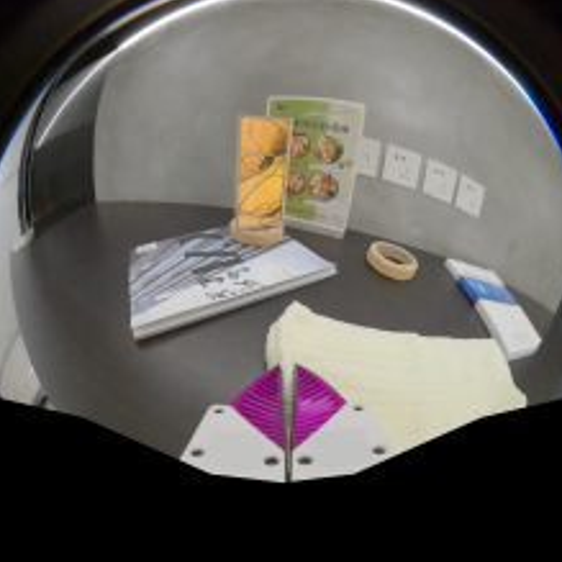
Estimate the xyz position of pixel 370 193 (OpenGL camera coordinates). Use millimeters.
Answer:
(211, 205, -471)

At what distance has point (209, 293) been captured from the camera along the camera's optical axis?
0.27m

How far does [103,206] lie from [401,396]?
104.5cm

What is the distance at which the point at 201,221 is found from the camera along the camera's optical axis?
1.636 feet

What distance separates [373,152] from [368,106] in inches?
4.68

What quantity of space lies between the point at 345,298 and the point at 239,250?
0.626 feet

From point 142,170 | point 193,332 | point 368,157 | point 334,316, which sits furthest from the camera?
point 142,170

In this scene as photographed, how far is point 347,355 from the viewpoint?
0.699ft

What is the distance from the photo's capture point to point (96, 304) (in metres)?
0.24

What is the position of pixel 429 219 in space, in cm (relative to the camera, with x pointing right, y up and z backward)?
(36.6, 15.1, -44.8)

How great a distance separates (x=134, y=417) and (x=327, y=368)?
18.8 cm

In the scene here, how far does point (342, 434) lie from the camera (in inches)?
2.91

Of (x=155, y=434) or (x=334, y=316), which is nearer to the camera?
(x=155, y=434)

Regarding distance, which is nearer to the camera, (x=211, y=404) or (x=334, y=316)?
(x=211, y=404)

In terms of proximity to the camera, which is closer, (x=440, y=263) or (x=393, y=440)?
(x=393, y=440)

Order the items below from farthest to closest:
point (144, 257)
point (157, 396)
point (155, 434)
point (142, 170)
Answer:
1. point (142, 170)
2. point (144, 257)
3. point (157, 396)
4. point (155, 434)

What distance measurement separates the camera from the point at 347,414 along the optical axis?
0.290ft

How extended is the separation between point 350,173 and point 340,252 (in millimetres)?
171

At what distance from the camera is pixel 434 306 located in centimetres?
30.6

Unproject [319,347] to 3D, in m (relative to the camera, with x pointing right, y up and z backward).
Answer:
(0.039, -0.068, -0.221)

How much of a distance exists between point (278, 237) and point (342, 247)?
0.14m

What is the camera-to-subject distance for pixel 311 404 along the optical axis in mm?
102

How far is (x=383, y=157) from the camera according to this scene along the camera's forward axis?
413mm
